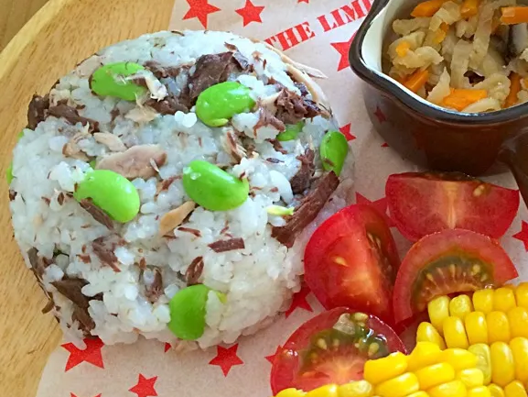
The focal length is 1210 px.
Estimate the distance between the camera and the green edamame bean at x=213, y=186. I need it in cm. 28.0 cm
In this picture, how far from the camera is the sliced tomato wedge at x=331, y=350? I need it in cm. 27.5 cm
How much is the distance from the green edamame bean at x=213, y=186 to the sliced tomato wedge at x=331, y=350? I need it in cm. 4.7 cm
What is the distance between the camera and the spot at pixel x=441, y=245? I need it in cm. 28.0 cm
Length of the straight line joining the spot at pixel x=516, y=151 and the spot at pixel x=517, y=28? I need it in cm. 3.6 cm
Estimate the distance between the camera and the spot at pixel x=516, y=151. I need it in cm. 27.5 cm
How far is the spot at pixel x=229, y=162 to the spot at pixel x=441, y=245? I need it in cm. 5.4 cm
